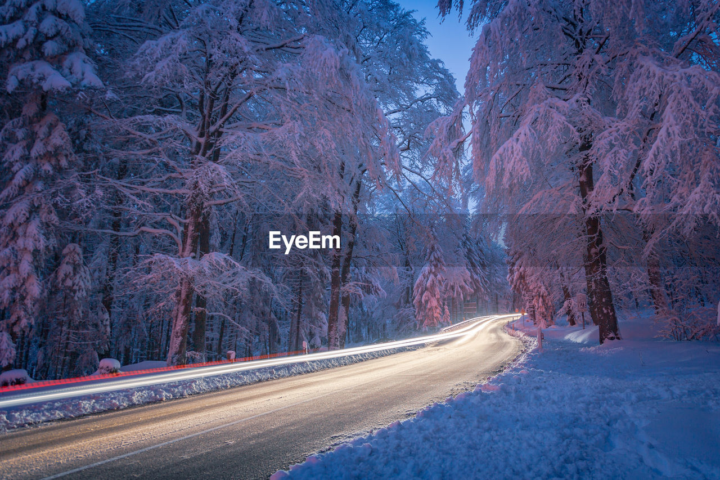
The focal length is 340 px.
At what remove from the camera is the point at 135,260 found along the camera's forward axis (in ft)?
54.7

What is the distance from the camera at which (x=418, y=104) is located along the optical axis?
62.4 feet

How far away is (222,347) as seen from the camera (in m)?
29.2

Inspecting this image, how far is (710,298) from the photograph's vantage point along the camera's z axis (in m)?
10.9

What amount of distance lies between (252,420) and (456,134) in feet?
36.8

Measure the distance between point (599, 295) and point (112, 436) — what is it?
46.1 feet

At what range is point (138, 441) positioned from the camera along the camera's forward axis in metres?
4.75

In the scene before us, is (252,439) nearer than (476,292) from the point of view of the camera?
Yes

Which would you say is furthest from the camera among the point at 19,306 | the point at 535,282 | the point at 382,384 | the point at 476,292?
the point at 476,292

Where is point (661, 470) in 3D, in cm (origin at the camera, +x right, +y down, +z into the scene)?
(292, 223, 332)

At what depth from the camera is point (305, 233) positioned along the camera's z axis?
2088 cm

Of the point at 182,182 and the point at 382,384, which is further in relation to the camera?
the point at 182,182

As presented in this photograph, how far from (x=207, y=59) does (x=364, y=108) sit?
221 inches

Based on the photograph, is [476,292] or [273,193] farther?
[476,292]

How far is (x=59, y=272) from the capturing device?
44.0 ft

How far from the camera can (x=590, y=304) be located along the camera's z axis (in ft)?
51.3

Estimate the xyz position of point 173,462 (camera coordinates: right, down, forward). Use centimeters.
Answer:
(-217, 259, 399)

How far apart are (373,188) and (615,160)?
12.4 m

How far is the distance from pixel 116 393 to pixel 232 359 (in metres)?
8.02

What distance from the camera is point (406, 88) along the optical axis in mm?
18828

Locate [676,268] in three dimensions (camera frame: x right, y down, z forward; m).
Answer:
(10.79, 0.96, 11.72)

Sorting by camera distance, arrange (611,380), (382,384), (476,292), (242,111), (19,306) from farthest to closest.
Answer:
(476,292) → (242,111) → (19,306) → (382,384) → (611,380)

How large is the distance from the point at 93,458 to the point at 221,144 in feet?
31.4
